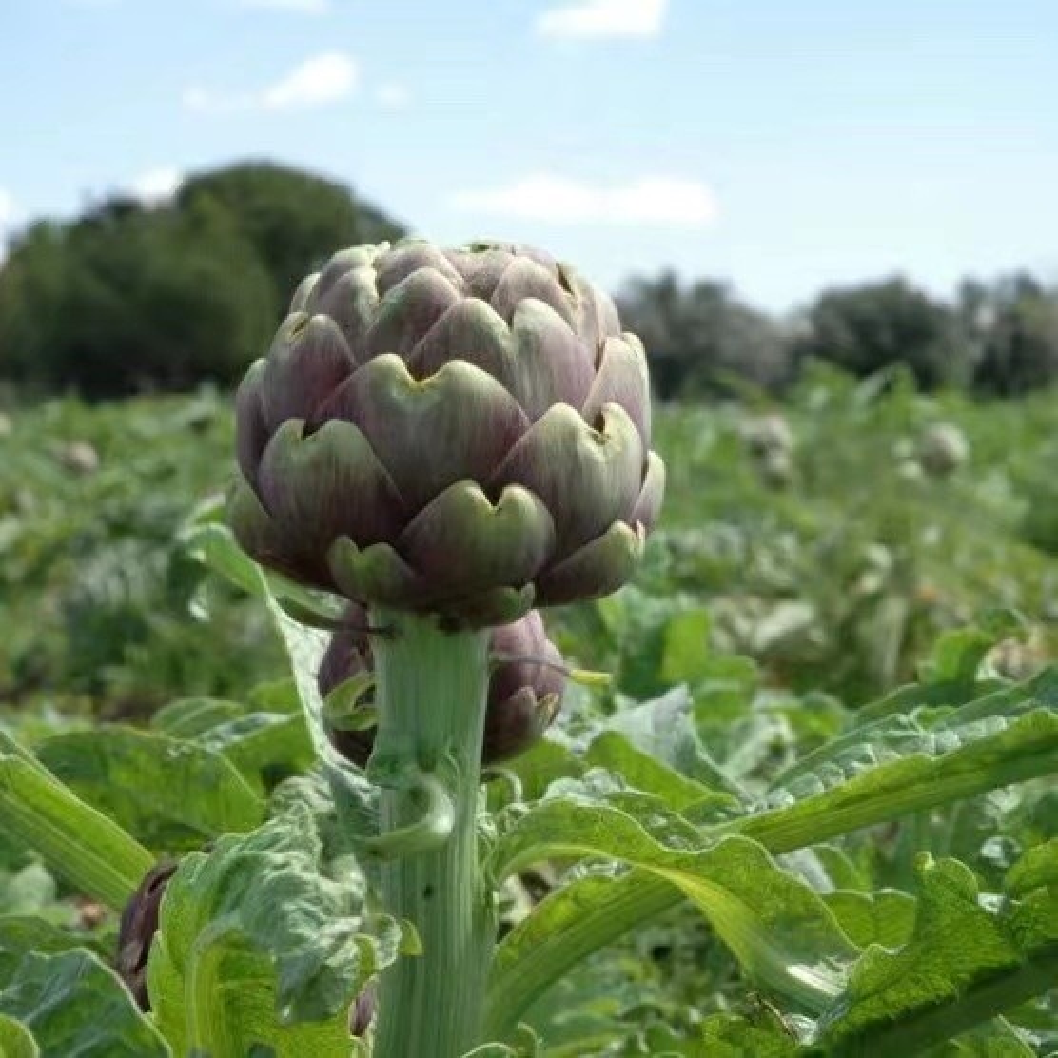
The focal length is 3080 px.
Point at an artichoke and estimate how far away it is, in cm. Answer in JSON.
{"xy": [450, 434], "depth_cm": 72.2}
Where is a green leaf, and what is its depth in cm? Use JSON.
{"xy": [699, 874], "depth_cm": 75.7}
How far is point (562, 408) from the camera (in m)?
0.727
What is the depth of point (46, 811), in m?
0.812
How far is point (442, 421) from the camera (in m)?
0.720
